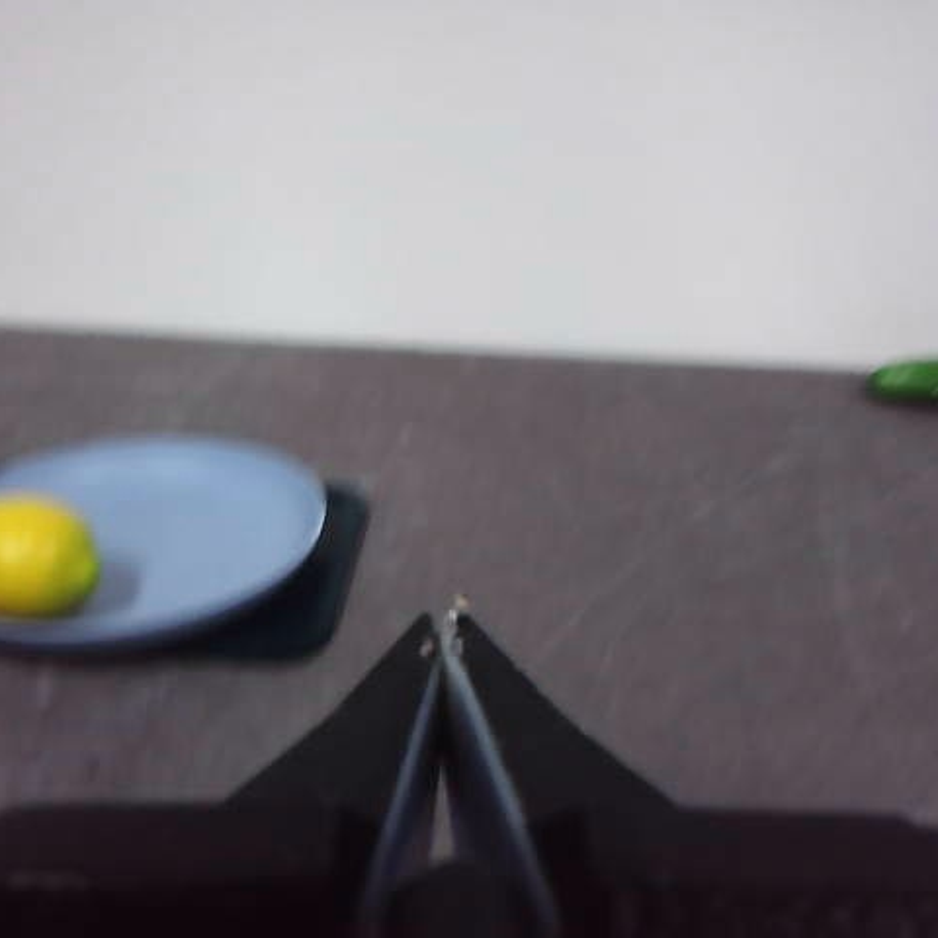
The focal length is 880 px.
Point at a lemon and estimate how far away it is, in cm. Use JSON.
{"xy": [14, 557], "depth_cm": 37.8}
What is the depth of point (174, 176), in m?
0.745
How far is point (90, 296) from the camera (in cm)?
79.5
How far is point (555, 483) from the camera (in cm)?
57.0
